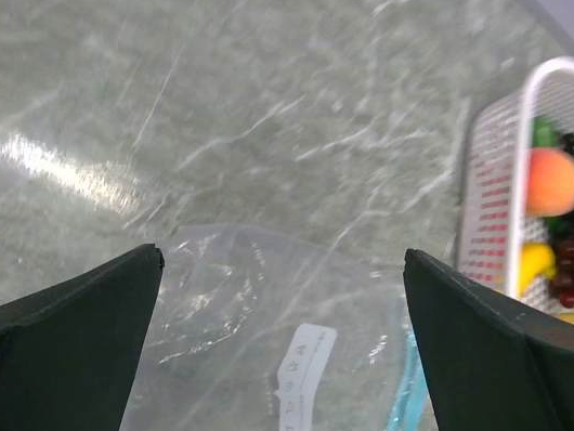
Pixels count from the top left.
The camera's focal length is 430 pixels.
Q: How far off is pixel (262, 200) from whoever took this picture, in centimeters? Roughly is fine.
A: 35
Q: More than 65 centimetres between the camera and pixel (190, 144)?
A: Nope.
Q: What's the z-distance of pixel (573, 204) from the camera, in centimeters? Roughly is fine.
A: 42
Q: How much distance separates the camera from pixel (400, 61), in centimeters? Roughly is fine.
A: 42
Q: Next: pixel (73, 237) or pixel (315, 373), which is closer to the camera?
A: pixel (73, 237)
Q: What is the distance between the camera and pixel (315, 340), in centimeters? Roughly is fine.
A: 35
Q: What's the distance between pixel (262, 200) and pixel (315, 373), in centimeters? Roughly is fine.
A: 15
